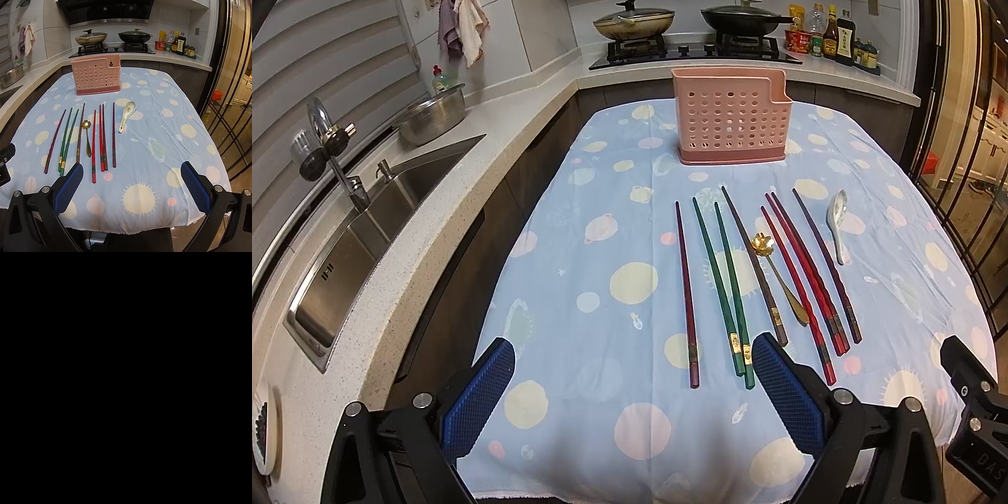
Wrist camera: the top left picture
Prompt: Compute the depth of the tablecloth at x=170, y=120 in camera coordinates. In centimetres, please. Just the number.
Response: 35.4

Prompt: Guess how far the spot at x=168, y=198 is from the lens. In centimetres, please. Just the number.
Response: 19.1

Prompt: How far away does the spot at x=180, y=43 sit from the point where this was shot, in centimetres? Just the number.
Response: 92.3

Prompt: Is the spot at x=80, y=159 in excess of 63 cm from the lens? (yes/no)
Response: no

